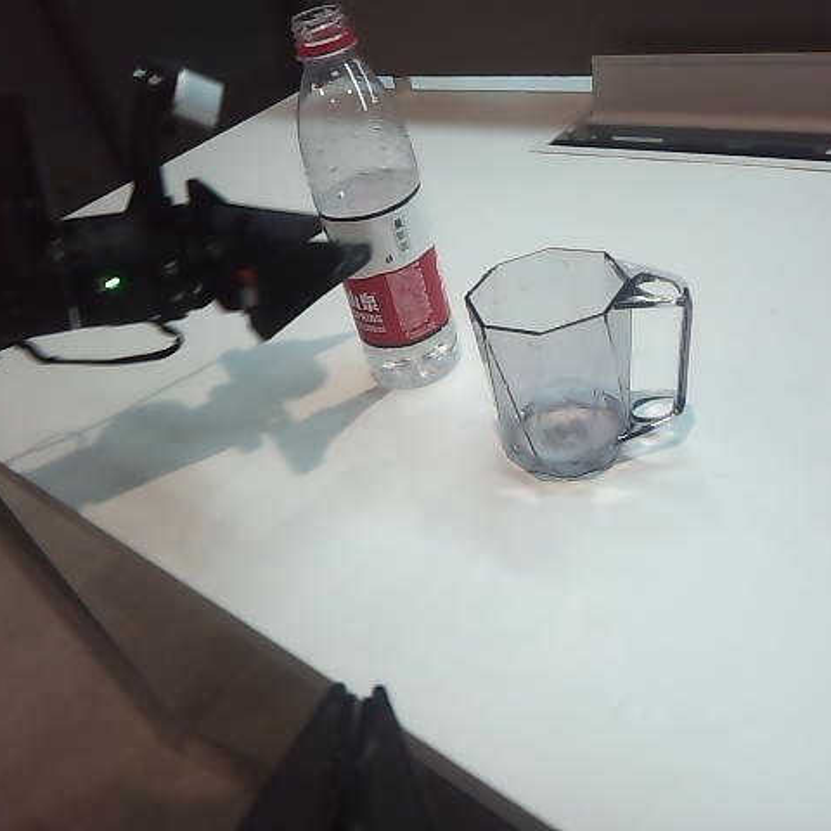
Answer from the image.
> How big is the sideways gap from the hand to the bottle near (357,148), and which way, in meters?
Left 0.040m
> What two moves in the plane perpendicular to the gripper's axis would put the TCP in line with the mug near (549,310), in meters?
Right 0.064m; down 0.093m
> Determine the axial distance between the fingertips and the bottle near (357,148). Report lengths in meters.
About 0.376m
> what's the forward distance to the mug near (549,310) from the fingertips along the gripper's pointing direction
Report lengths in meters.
About 0.330m
